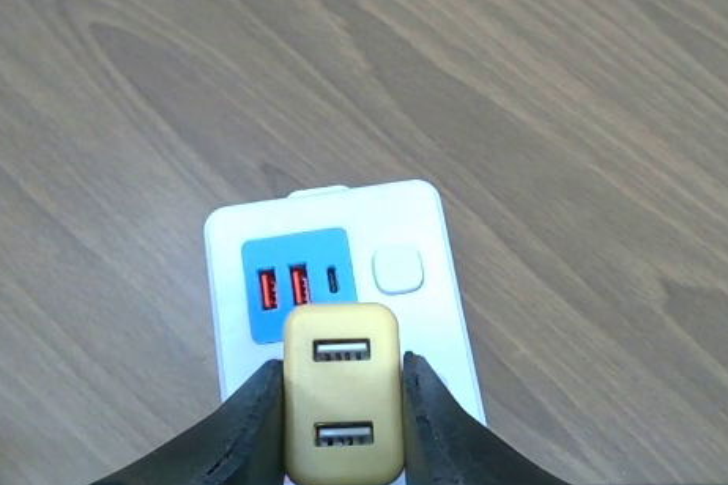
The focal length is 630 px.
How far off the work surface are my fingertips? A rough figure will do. I'd estimate 7 cm.
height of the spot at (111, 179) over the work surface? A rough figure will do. It's 0 cm up.
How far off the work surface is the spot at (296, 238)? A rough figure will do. Its height is 3 cm.
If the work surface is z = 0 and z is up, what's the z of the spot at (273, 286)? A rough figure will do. Its height is 3 cm.
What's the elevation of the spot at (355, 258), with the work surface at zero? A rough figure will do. It's 3 cm up.
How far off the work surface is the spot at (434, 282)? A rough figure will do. Its height is 3 cm.
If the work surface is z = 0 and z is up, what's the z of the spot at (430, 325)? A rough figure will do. Its height is 3 cm.
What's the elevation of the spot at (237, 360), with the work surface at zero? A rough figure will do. Its height is 3 cm.
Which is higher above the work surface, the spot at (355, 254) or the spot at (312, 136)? The spot at (355, 254) is higher.
